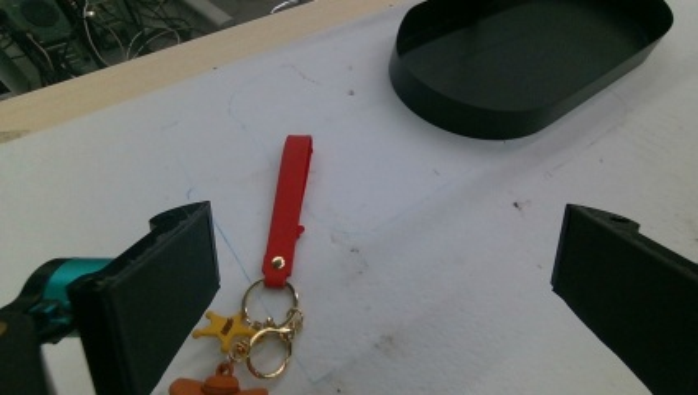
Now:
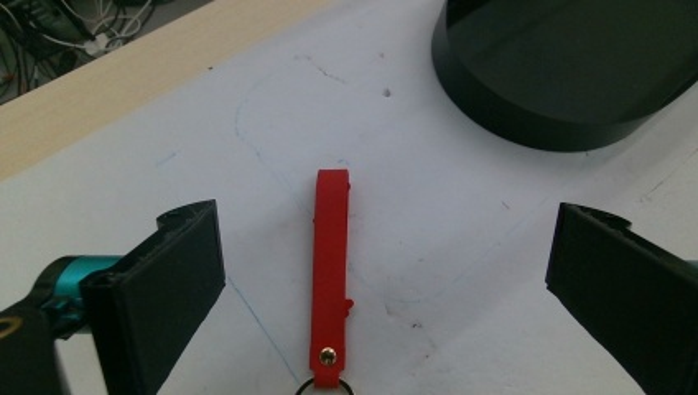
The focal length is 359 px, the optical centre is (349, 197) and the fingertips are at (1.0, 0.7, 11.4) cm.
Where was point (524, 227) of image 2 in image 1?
[450, 188]
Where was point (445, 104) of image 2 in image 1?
[395, 103]
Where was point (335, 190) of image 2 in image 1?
[299, 150]
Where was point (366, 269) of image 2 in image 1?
[318, 208]
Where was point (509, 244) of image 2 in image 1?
[437, 199]
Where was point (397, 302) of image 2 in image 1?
[340, 232]
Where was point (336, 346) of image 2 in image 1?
[286, 257]
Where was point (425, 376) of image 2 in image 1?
[357, 286]
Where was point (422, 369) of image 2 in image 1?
[355, 281]
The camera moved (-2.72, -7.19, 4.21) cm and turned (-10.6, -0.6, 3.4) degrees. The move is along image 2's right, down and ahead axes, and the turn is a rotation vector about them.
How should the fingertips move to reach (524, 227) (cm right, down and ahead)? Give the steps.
Match in image 1: (450, 188)
Lens distortion: small
Corrected for the turn = (450, 188) rotated by (10.6, 0.6, -3.4) degrees = (454, 114)
Parallax in y = 114 - 227 = -113 px
Pixels from centre = 114 - 197 = -83 px
Depth = (focal length * move down - pixels from centre * move ahead) / parallax = (359 * (-7.19) - (-83) * 4.21) / (-113) = (-2581.21 - (-349.43)) / (-113) = -2231.78 / (-113) = 19.8 cm
Right of the camera = (x - centre x) * depth / focal length = (524 - 349) * 19.8 / 359 = 9.7 cm
Down from the camera = (y - centre y) * depth / focal length = (227 - 197) * 19.8 / 359 = 1.7 cm
From the fingertips = (right, down, depth) - fingertips = (9.7, 1.7, 19.8) - (1.0, 0.7, 11.4) = (8.7, 1.0, 8.4) cm
Is that point where the fingertips would close? no
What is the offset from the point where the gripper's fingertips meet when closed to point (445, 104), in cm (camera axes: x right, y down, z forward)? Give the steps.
Match in image 1: (395, 103)
Lens distortion: small
Corrected for the turn = (395, 103) rotated by (10.6, 0.6, -3.4) degrees = (394, 24)
Parallax in y = 24 - 104 = -80 px
Pixels from centre = 24 - 197 = -173 px
Depth = (focal length * move down - pixels from centre * move ahead) / parallax = (359 * (-7.19) - (-173) * 4.21) / (-80) = (-2581.21 - (-728.33)) / (-80) = -1852.88 / (-80) = 23.2 cm
Right of the camera = (x - centre x) * depth / focal length = (445 - 349) * 23.2 / 359 = 6.2 cm
Down from the camera = (y - centre y) * depth / focal length = (104 - 197) * 23.2 / 359 = -6.0 cm
From the fingertips = (right, down, depth) - fingertips = (6.2, -6.0, 23.2) - (1.0, 0.7, 11.4) = (5.2, -6.7, 11.8) cm
Is that point where the fingertips would close? no
